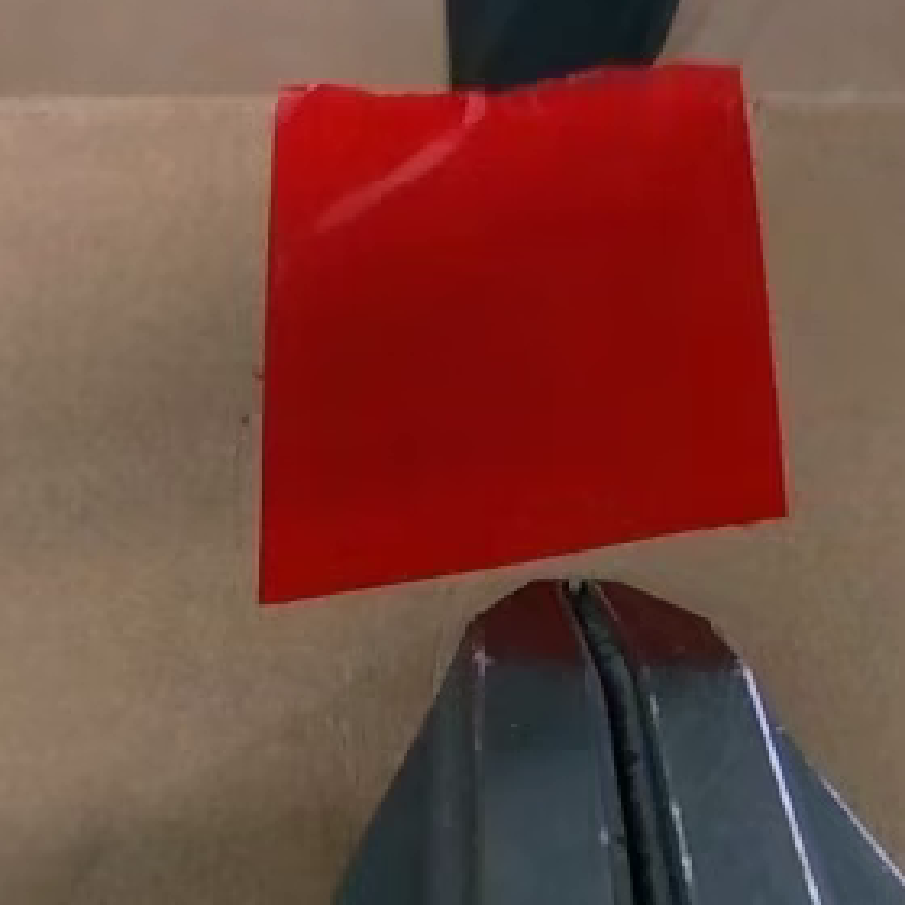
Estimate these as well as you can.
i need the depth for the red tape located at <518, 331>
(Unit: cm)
11
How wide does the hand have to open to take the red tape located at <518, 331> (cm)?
5
